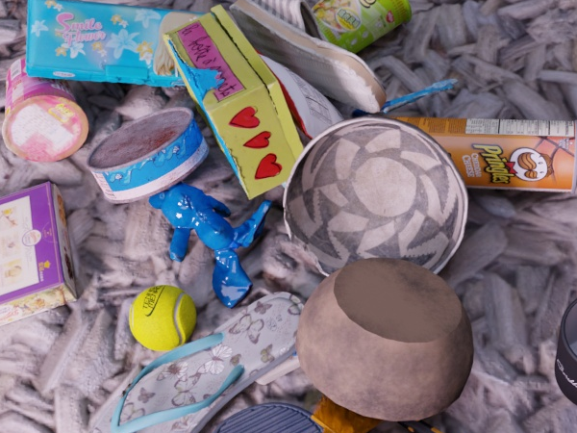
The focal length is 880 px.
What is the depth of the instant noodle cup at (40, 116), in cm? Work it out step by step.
Opposite edges: (23, 58), (23, 158)
Real span parallel to the image plane: about 12.0 cm
Span in pixels = 158 - 58 = 100 px
Depth = focal length * real span / span in pixels = 880 * 12.0 / 100 = 105.6 cm
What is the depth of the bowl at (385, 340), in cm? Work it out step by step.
Opposite edges: (296, 340), (472, 340)
Real span parallel to the image plane: about 15.8 cm
Span in pixels = 472 - 296 = 176 px
Depth = focal length * real span / span in pixels = 880 * 15.8 / 176 = 79.0 cm
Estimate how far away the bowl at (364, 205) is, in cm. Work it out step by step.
Opposite edges: (283, 194), (468, 194)
Real span parallel to the image plane: about 18.4 cm
Span in pixels = 468 - 283 = 185 px
Depth = focal length * real span / span in pixels = 880 * 18.4 / 185 = 87.5 cm
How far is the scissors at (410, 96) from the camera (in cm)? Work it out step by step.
Opposite edges: (351, 117), (457, 81)
Real span parallel to the image plane: about 12.5 cm
Span in pixels = sqrt((457 - 351)^2 + (117 - 81)^2) = 112 px
Depth = focal length * real span / span in pixels = 880 * 12.5 / 112 = 98.2 cm
